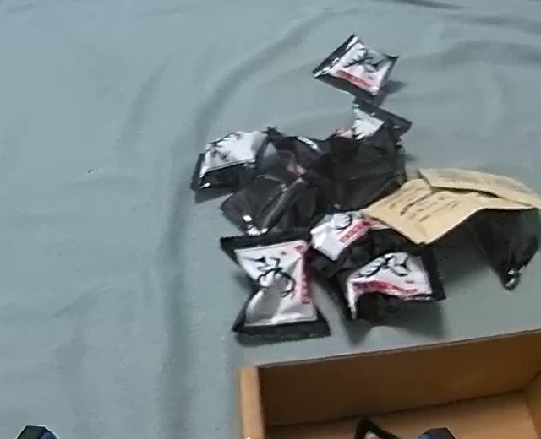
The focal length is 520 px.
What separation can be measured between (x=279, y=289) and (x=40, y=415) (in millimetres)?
156

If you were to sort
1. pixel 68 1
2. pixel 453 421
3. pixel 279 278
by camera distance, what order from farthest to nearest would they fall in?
pixel 68 1, pixel 279 278, pixel 453 421

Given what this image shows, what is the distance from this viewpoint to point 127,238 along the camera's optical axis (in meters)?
0.350

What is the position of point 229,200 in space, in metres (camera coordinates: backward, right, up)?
(-0.364, -0.028, 0.013)

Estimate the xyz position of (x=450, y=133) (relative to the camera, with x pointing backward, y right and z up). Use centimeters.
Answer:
(-43.2, 15.5, 7.7)

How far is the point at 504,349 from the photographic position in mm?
226

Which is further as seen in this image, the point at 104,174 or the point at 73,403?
the point at 104,174

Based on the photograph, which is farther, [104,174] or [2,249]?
[104,174]

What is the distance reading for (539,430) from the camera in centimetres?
24.9

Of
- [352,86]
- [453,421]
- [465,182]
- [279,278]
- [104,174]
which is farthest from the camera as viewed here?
[352,86]

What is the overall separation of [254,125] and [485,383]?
0.279m

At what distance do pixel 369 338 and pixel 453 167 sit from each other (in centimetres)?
17.6

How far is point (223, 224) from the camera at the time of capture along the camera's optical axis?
1.176ft

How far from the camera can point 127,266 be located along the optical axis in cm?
33.2

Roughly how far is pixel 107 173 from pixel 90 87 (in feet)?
0.488

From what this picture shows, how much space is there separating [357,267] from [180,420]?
0.135 metres

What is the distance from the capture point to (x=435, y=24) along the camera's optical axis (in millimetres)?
580

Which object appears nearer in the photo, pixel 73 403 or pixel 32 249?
pixel 73 403

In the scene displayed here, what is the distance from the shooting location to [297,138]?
37.1 centimetres

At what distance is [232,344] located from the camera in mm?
294

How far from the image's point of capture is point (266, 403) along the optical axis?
0.232 metres

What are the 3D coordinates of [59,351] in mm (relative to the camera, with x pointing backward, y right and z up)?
(-288, -126, -77)

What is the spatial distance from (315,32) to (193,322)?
1.274ft
